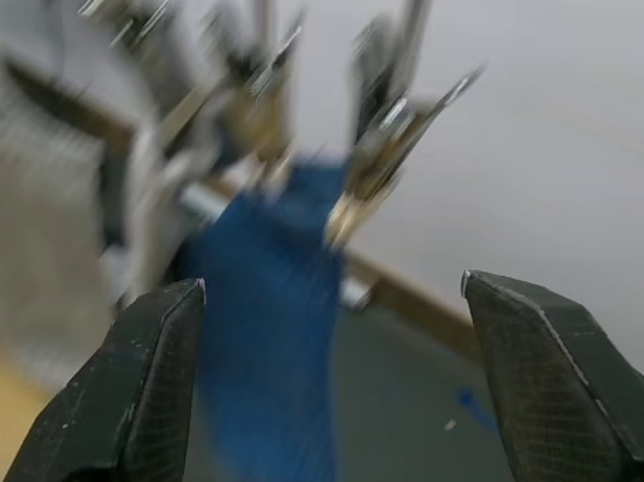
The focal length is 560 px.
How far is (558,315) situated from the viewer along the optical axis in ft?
0.259

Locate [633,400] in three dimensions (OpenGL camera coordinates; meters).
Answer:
(0.036, -0.018, -0.066)

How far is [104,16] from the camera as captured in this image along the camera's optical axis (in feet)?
0.486

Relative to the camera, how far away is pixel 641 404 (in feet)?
0.214

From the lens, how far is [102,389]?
0.217ft

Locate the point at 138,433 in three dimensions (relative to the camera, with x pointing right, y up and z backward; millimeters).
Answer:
(-21, -22, -63)

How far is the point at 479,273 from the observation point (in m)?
0.109

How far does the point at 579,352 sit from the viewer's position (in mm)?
72

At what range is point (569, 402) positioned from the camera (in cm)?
6.9

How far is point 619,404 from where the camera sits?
0.065 m

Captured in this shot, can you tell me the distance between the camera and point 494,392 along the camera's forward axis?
97 mm
